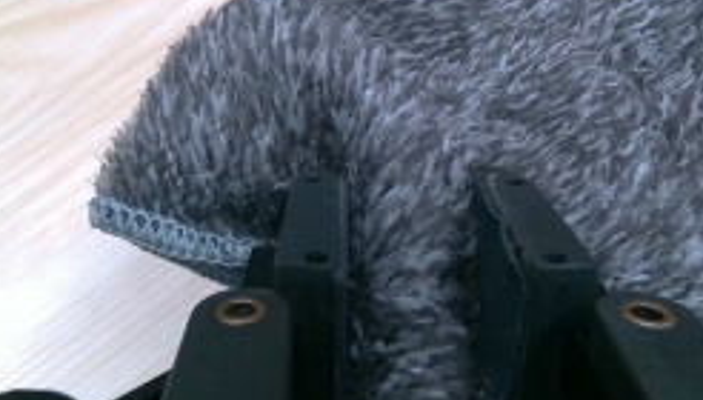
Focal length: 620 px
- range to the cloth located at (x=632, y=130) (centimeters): 12.5
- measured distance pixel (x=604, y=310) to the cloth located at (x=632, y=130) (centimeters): 6.7
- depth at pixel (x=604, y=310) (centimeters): 7.0
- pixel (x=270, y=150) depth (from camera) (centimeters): 10.0
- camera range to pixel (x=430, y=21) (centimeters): 13.1
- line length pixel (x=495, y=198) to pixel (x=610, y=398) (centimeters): 3.5
